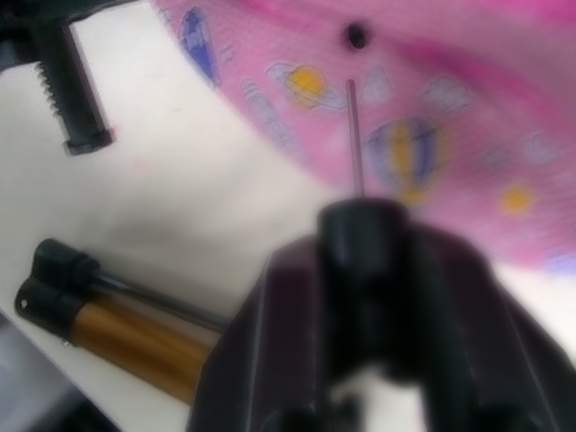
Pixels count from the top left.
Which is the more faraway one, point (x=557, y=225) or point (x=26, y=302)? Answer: Point (x=26, y=302).
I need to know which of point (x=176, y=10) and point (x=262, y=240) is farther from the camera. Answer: Point (x=262, y=240).
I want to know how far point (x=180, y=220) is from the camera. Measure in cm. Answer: 27.3 cm.
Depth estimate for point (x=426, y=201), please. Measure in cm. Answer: 14.0 cm.
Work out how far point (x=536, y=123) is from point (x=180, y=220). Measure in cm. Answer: 20.1 cm.
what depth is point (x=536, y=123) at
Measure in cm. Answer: 10.2 cm.
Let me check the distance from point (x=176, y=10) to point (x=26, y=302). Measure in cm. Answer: 20.4 cm.
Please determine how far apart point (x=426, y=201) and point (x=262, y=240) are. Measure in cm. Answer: 12.8 cm.
